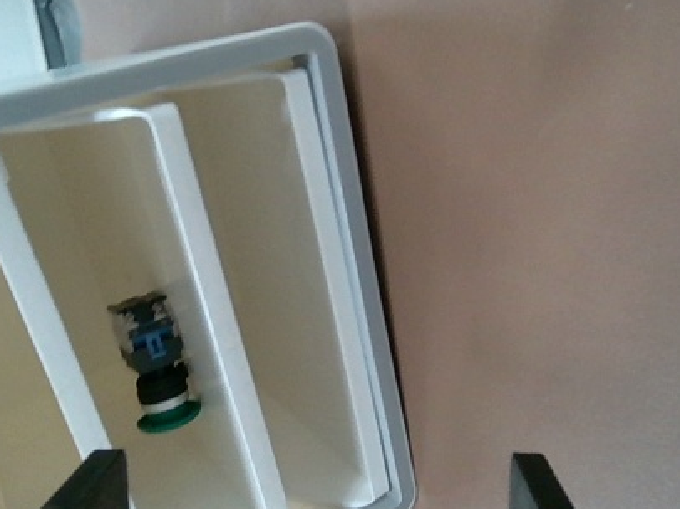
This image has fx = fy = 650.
How far is the green button at (161, 367) from me, looking through this camera? A rough figure will do.
Answer:
Roughly 39 cm.
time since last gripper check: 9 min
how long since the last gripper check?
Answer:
The last gripper check was 9 min ago.
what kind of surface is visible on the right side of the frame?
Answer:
It's a plain, smooth pinkish-brown surface.
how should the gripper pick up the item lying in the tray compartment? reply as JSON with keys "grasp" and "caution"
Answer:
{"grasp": "close the jaws across the sides of its dark body", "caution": "avoid hitting the compartment dividers and don't squeeze too hard"}
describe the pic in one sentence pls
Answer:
A push button switch with a green cap and a black and blue body lies in one compartment of a pale divided tray with a grey rim, with two dark gripper tips at the bottom edge of the view.
